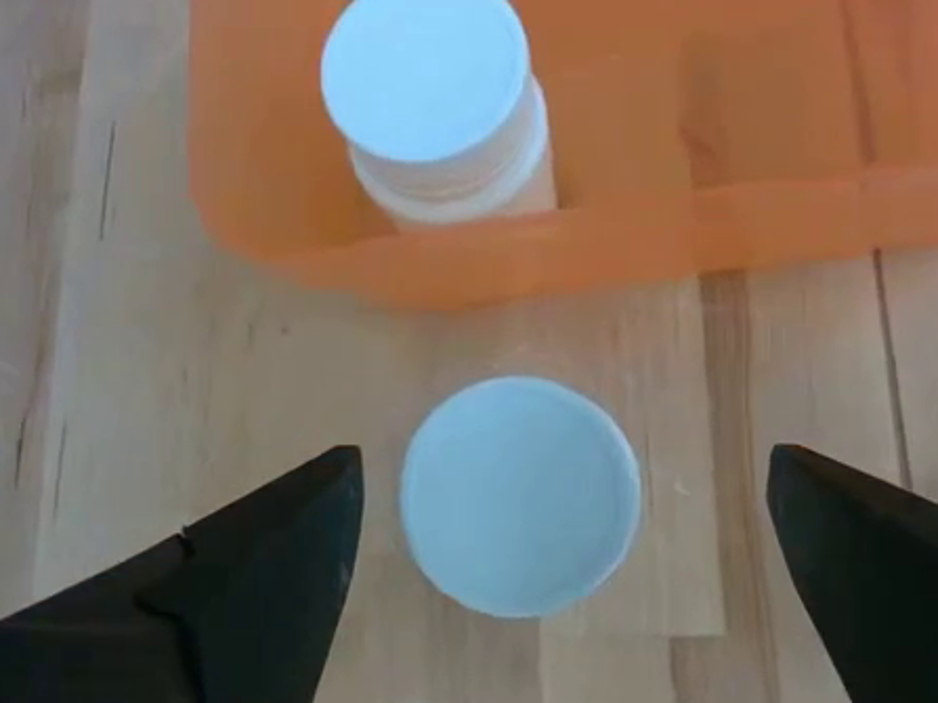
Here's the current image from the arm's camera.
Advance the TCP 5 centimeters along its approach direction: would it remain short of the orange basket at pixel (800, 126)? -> Yep
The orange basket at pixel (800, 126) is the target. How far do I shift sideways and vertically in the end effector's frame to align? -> 6.4 centimeters to the right, then 5.2 centimeters up
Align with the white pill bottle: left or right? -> left
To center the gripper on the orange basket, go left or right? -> right
